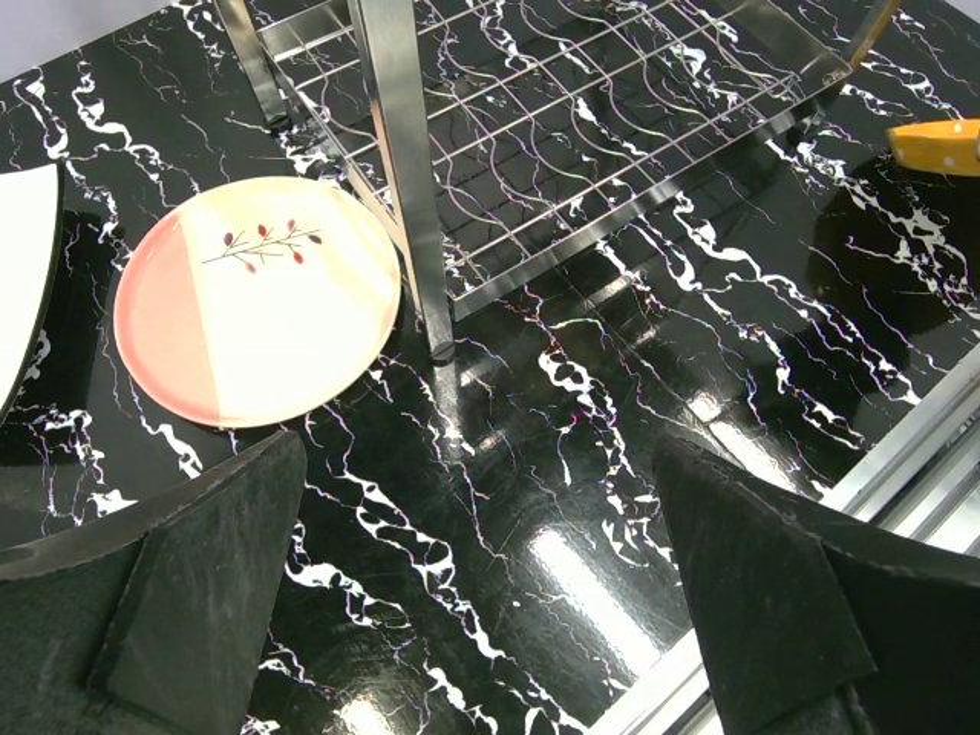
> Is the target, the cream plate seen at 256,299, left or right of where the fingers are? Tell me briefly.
Hmm, left.
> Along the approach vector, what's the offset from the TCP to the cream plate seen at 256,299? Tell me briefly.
Roughly 9.7 inches.
